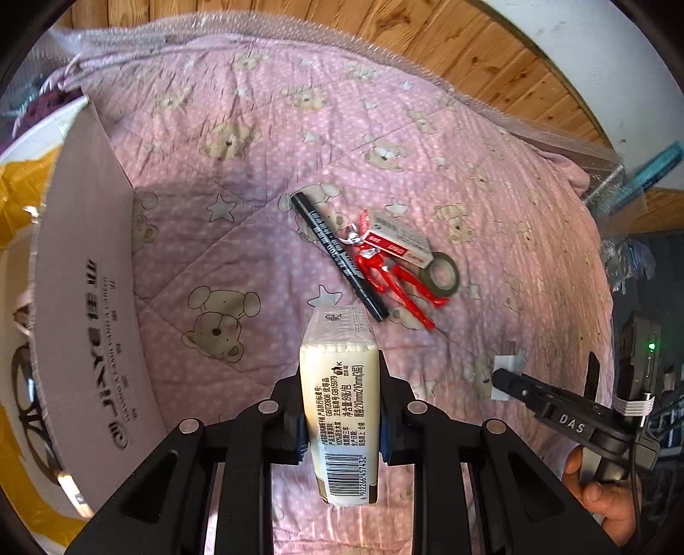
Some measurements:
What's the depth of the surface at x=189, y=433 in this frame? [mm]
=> 62 millimetres.
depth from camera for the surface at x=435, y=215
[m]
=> 0.286 metres.
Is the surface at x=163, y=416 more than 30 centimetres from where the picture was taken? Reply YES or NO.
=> NO.
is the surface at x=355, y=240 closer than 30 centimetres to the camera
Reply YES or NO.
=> YES.
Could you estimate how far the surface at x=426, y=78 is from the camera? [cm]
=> 36.5 centimetres.
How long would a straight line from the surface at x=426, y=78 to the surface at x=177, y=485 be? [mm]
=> 595 millimetres.
